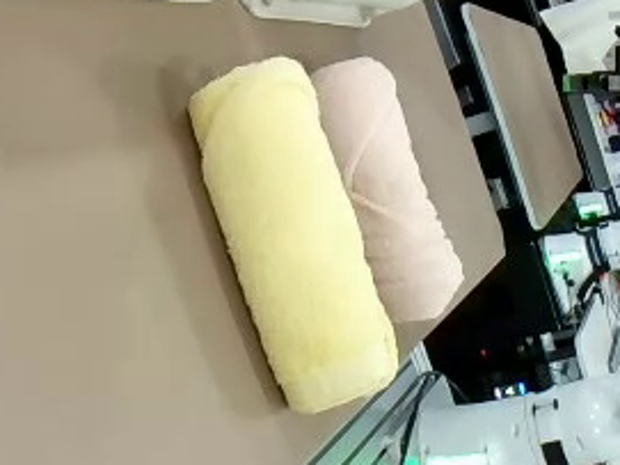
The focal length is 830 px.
What's the distance to point column 264, row 166 from the camera position?
Answer:
about 484 mm
Camera-to-point column 513, row 303 range?
Answer:
about 1943 mm
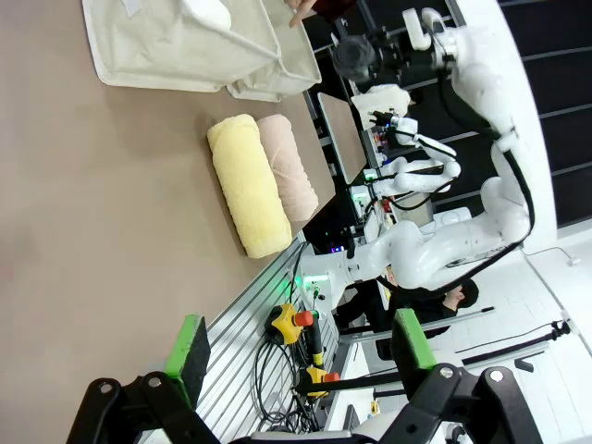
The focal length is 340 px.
What's the distance to point column 116, row 228 from the camera position?
Answer:
about 303 mm
Camera-to-point column 350, row 206 range?
Answer:
about 1960 mm
